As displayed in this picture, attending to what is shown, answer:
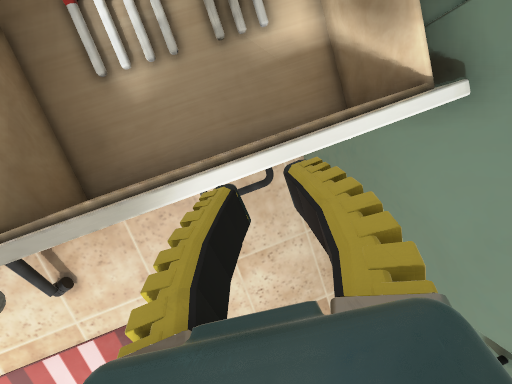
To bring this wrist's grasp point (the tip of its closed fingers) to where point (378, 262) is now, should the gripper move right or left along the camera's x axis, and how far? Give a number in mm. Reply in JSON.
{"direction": "right", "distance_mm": 26}

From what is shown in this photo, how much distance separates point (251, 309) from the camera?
40.16 inches

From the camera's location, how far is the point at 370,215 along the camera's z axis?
0.258 feet

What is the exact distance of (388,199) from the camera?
47.7 centimetres

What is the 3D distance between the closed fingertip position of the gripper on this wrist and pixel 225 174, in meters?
0.087

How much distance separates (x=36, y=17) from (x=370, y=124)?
0.447m

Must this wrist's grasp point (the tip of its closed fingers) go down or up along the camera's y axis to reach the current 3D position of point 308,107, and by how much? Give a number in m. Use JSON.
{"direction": "up", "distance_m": 0.143}

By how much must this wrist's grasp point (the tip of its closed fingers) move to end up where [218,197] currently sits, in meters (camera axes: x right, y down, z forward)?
(-0.025, -0.001, -0.012)

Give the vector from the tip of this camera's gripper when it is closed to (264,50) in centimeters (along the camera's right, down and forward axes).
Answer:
(0.7, -22.2, 24.2)

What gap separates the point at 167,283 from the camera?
0.085m

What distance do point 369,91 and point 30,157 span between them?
1.456 feet

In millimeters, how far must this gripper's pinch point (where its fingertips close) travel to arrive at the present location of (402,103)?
184

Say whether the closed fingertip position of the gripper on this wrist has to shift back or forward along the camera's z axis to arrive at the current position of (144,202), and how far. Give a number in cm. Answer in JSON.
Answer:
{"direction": "forward", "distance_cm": 7.1}

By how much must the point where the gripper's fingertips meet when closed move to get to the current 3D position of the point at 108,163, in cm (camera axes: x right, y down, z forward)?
(-22.9, -4.7, 23.3)

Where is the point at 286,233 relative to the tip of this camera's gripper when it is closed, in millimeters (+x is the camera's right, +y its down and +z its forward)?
(116, 162, 849)

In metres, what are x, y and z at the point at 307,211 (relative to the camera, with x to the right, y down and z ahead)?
(0.024, 0.009, 0.113)

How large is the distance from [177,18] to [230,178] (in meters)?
0.290

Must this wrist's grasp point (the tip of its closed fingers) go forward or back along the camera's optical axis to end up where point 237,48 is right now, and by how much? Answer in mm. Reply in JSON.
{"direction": "forward", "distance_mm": 235}

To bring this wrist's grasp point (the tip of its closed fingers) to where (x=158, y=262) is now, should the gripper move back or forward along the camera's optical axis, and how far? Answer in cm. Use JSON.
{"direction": "back", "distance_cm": 4.3}

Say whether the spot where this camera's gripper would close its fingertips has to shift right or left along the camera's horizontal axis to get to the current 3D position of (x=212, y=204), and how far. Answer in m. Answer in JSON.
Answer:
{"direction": "left", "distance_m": 0.028}
